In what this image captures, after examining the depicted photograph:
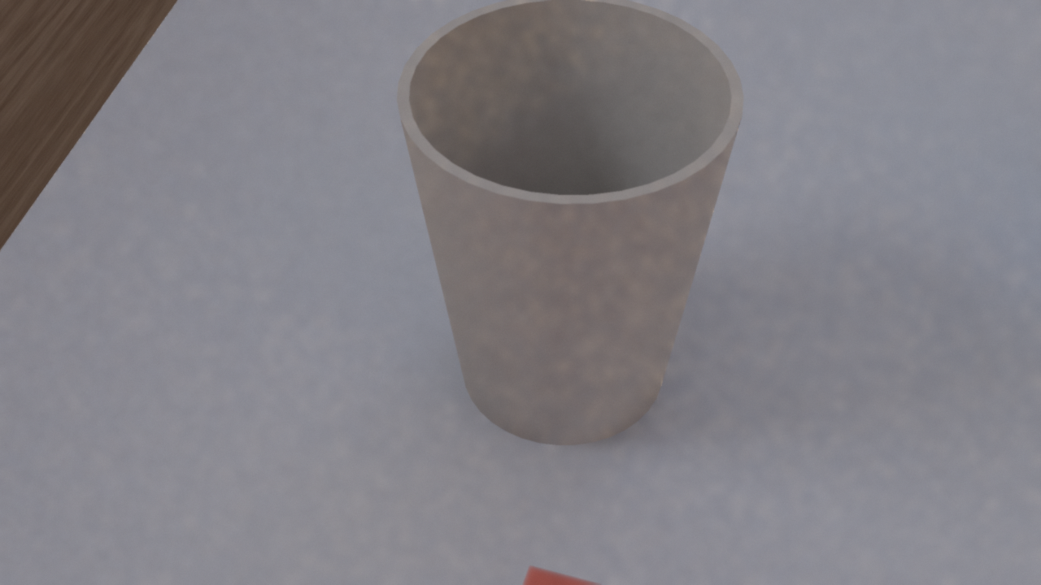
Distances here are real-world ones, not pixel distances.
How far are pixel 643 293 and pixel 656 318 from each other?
0.016 m

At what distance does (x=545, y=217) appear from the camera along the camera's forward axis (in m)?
0.317

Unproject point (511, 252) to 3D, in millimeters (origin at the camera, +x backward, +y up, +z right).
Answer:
(-330, 10, -2)

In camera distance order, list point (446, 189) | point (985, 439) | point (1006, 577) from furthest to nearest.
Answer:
point (985, 439) > point (1006, 577) > point (446, 189)

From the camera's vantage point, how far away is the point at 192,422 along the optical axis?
0.401m

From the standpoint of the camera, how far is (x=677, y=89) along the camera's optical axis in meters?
0.371

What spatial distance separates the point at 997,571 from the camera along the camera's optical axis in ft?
1.194

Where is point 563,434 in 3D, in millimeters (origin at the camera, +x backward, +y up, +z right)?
(-390, -40, 12)

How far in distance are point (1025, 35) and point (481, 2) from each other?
0.211 metres

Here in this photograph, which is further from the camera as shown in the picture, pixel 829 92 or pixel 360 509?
pixel 829 92

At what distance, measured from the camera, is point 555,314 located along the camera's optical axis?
0.346 m

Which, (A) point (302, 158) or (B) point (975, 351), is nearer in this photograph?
(B) point (975, 351)

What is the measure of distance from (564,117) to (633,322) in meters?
0.070

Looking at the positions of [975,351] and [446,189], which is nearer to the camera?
[446,189]

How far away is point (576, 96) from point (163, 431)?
151mm

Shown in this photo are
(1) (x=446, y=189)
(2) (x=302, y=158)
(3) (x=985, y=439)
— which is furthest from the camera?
(2) (x=302, y=158)

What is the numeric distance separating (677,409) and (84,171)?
224 millimetres

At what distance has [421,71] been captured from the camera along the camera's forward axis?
0.353 metres

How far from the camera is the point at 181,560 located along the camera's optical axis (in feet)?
1.206

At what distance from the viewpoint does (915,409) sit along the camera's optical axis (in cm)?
40.3

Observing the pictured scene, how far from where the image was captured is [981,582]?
1.186ft

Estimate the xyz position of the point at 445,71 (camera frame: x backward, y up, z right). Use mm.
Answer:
(-365, 58, -20)

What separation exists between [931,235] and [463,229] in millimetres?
191
